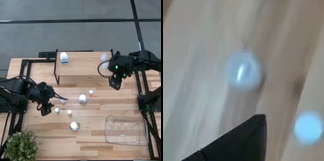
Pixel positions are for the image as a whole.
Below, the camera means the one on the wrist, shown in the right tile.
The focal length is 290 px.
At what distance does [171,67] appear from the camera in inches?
13.54

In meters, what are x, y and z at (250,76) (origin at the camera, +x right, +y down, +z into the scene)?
(0.008, -0.004, 0.270)

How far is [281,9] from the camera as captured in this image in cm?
33.7

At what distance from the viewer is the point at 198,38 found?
1.130ft

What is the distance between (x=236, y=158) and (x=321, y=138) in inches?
10.15

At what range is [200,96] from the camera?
13.22 inches

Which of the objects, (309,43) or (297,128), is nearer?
(297,128)

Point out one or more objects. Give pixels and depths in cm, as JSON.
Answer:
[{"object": "tiny bottles", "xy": [308, 127], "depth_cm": 25.6}]

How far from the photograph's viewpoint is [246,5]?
342mm

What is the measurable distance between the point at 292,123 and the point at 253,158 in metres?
0.239

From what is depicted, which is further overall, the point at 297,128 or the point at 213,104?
the point at 213,104

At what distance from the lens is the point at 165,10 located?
0.353 meters

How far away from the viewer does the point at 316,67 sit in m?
0.323

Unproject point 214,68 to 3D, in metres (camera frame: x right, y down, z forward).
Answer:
(-0.030, -0.014, 0.338)

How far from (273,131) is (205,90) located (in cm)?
8.9

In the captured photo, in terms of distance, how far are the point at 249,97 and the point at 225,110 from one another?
1.16 inches

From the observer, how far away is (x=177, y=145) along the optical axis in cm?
33.3
